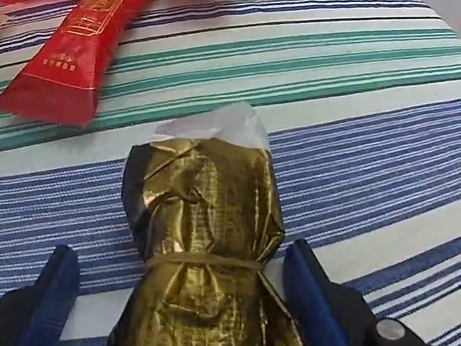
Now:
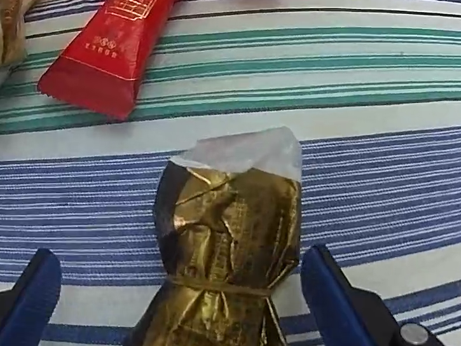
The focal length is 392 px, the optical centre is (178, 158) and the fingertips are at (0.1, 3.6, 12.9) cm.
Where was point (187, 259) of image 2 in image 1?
[162, 235]
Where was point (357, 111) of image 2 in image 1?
[314, 103]
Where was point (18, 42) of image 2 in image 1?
out of view
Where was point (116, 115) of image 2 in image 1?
[76, 124]
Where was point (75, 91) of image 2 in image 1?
[35, 105]
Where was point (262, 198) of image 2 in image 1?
[232, 166]
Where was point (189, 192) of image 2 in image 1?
[155, 165]
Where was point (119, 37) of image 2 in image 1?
[76, 51]
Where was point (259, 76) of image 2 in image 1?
[214, 82]
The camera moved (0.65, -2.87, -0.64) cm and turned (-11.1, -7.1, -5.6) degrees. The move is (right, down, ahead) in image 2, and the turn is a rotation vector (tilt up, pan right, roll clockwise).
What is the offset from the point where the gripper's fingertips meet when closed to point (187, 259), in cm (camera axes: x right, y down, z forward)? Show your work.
In image 1: (162, 235)
Lens distortion: small
Without the rotation = (162, 235) rotated by (11.1, 7.1, 5.6) degrees = (207, 159)
Parallax in y = 159 - 259 = -100 px
Pixels from centre = 159 - 158 = 1 px
Depth = (focal length * move down - pixels from centre * move ahead) / parallax = (392 * (-2.87) - 1 * (-0.64)) / (-100) = (-1125.04 - (-0.64)) / (-100) = -1124.4 / (-100) = 11.2 cm
Right of the camera = (x - centre x) * depth / focal length = (187 - 178) * 11.2 / 392 = 0.3 cm
Down from the camera = (y - centre y) * depth / focal length = (259 - 158) * 11.2 / 392 = 2.9 cm
Offset = (right, down, depth) - fingertips = (0.3, 2.9, 11.2) - (0.1, 3.6, 12.9) = (0.2, -0.7, -1.7) cm
Between the fingers? maybe
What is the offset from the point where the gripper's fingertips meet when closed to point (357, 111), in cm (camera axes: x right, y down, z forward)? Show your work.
In image 1: (314, 103)
Lens distortion: noticeable, but triangulation still works here
Without the rotation = (314, 103) rotated by (11.1, 7.1, 5.6) degrees = (388, 35)
Parallax in y = 35 - 111 = -76 px
Pixels from centre = 35 - 158 = -123 px
Depth = (focal length * move down - pixels from centre * move ahead) / parallax = (392 * (-2.87) - (-123) * (-0.64)) / (-76) = (-1125.04 - 78.72) / (-76) = -1203.76 / (-76) = 15.8 cm
Right of the camera: about 7.9 cm
Down from the camera: about -2.1 cm
Offset = (right, down, depth) - fingertips = (7.9, -2.1, 15.8) - (0.1, 3.6, 12.9) = (7.8, -5.7, 2.9) cm
Between the fingers? no
